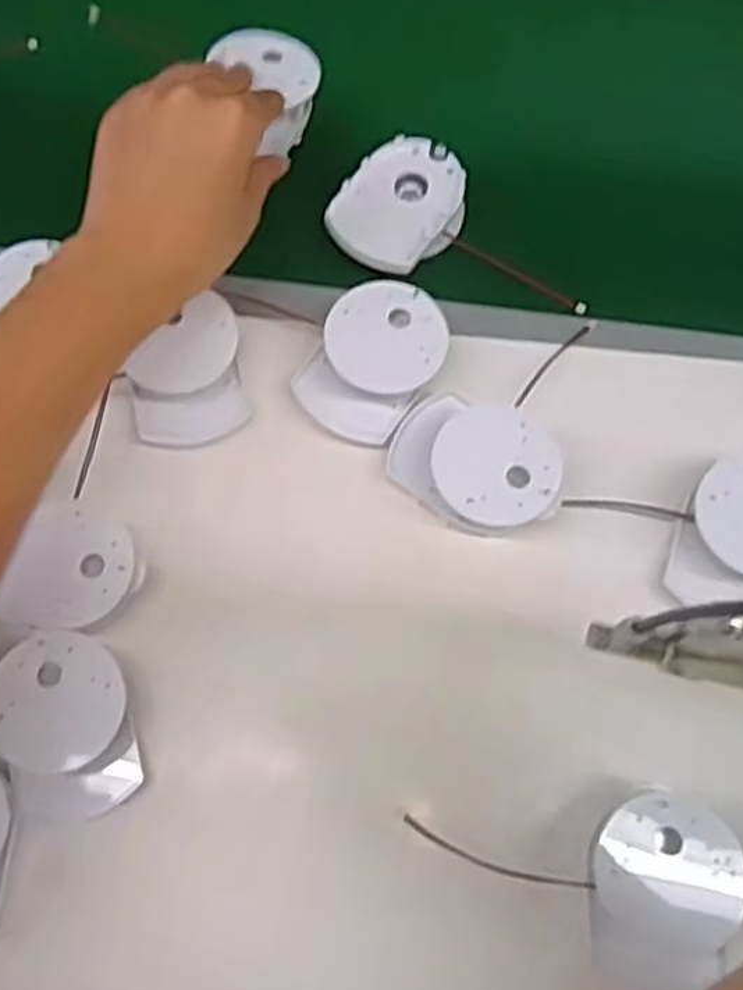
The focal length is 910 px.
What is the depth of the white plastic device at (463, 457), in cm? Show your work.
Edge pixels: (385, 465), (563, 465)
Actual size ≈ 9.1 cm
Apparent size = 563 − 385 = 178 px
Distance from the camera = focal length × actual size / apparent size = 910 × 9.1 / 178 = 46.5 cm
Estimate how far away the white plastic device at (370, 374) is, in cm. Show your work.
Edge pixels: (413, 285), (333, 436)
Actual size ≈ 9.0 cm
Apparent size = √((413 − 333)² + (436 − 285)²) = 171 px
Distance from the camera = focal length × actual size / apparent size = 910 × 9.0 / 171 = 47.9 cm
